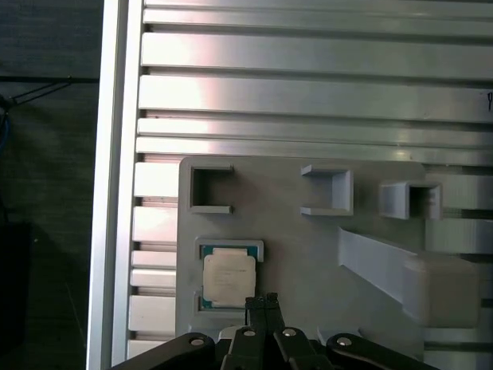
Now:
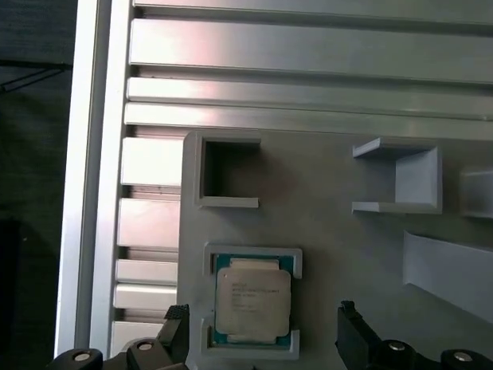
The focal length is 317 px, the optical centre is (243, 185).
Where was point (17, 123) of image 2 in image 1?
[26, 132]
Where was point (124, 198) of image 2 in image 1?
[137, 206]
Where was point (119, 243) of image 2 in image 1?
[133, 239]
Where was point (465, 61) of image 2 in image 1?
[384, 103]
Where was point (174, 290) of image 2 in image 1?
[174, 272]
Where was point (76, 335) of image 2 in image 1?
[104, 306]
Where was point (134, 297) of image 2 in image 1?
[145, 278]
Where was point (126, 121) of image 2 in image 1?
[137, 150]
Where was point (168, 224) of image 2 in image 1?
[169, 225]
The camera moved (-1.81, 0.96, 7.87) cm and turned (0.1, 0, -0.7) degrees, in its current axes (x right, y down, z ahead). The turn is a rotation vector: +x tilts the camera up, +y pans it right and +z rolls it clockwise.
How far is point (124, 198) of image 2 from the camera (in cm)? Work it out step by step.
In image 1: (137, 206)
Lens distortion: small
With the camera's turn undone = (137, 206) rotated by (-0.1, 0, 0.7) degrees = (137, 205)
Disparity in x = 137 - 124 = 13 px
Pixels from centre = 137 - 243 = -106 px
Depth = (focal length * move right - pixels from centre * move ahead) / disparity = (317 * (-1.81) - (-106) * 7.87) / 13 = (-573.77 - (-834.22)) / 13 = 260.45 / 13 = 20.0 cm
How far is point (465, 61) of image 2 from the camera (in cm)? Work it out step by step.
In image 1: (384, 103)
Lens distortion: small
With the camera's turn undone = (384, 103) rotated by (-0.1, 0, 0.7) degrees = (385, 105)
Disparity in x = 385 - 465 = -80 px
Pixels from centre = 385 - 243 = 142 px
Depth = (focal length * move right - pixels from centre * move ahead) / disparity = (317 * (-1.81) - 142 * 7.87) / (-80) = (-573.77 - 1117.54) / (-80) = -1691.31 / (-80) = 21.1 cm
